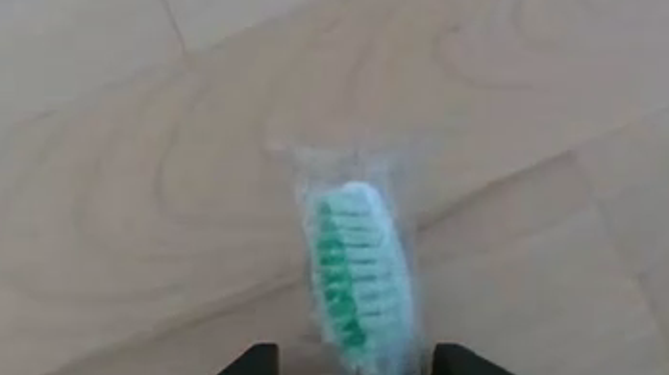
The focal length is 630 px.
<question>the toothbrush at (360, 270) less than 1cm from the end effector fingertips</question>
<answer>no</answer>
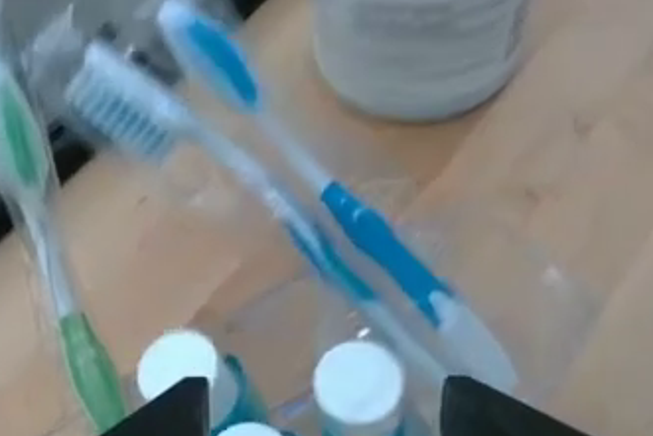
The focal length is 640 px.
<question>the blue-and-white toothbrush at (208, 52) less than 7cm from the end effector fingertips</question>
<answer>no</answer>
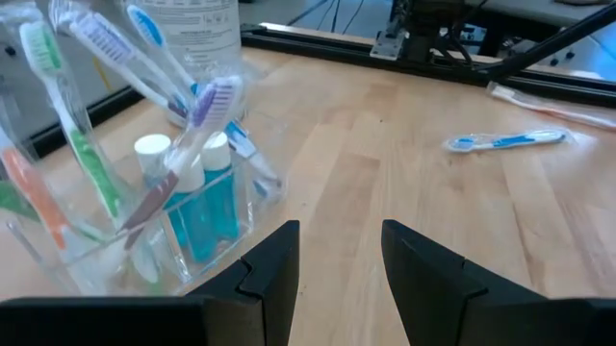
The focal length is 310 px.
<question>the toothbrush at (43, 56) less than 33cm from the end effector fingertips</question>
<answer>yes</answer>
